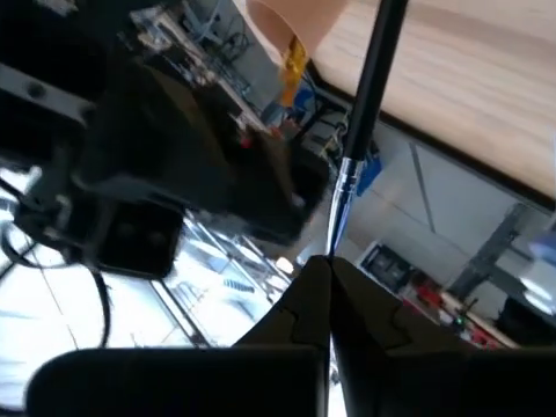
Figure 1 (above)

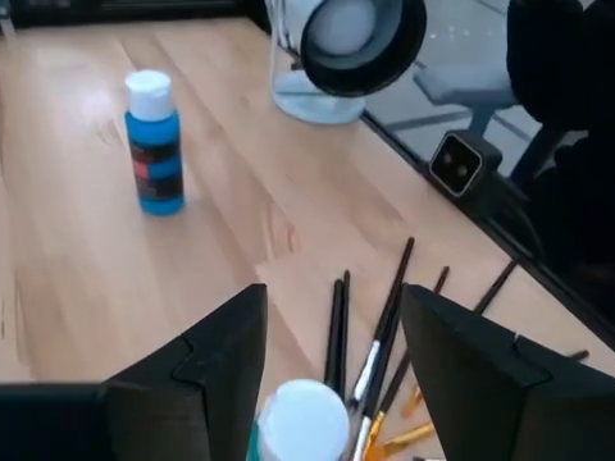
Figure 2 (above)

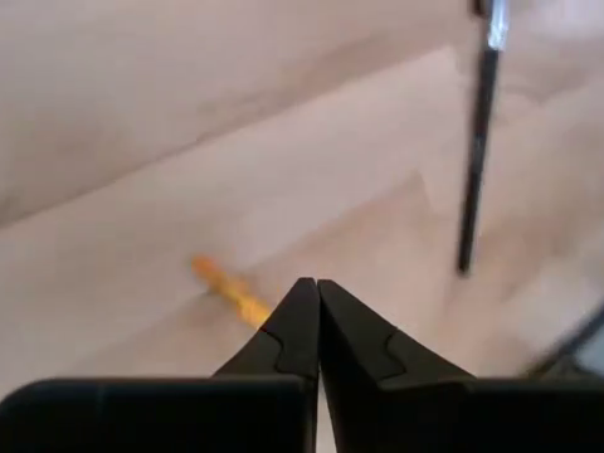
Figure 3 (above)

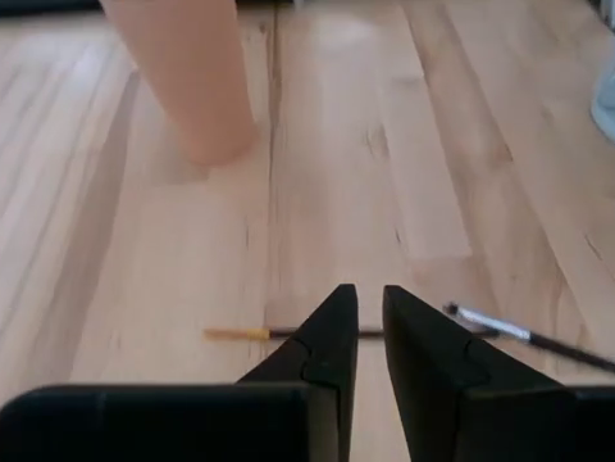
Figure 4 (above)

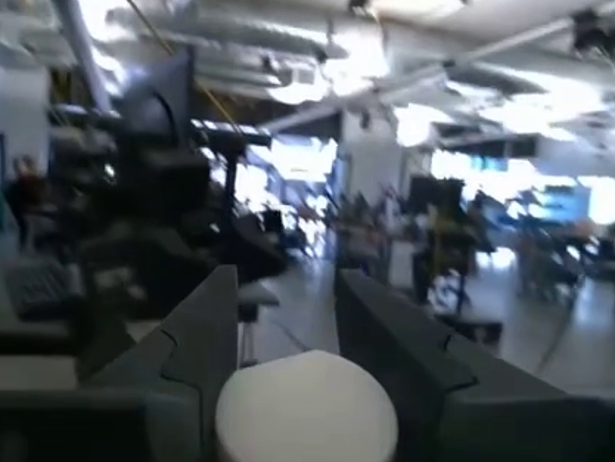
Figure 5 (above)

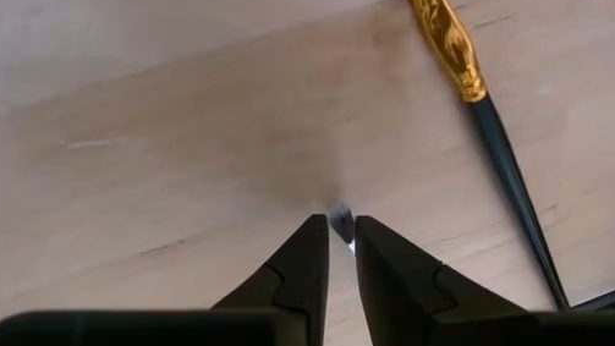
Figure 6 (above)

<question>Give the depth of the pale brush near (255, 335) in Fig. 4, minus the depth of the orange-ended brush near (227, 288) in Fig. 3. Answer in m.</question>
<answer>0.105</answer>
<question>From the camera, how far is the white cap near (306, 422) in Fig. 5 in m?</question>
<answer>0.070</answer>
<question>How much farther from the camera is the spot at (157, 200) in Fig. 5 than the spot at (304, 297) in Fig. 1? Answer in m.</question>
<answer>0.299</answer>
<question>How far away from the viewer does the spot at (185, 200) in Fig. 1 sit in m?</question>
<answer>0.158</answer>
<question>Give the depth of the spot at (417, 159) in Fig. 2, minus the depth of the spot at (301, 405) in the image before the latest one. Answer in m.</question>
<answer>0.335</answer>
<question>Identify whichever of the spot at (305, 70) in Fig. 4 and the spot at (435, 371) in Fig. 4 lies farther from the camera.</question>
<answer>spot at (305, 70) in Fig. 4</answer>
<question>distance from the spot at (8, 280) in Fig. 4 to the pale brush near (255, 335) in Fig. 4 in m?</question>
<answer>0.175</answer>
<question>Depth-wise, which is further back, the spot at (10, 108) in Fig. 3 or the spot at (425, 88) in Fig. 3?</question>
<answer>spot at (425, 88) in Fig. 3</answer>
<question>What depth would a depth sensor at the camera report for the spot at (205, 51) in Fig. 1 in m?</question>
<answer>2.013</answer>
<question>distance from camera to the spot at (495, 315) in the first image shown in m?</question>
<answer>3.821</answer>
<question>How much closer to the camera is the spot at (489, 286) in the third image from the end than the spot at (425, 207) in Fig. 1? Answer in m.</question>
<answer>4.052</answer>
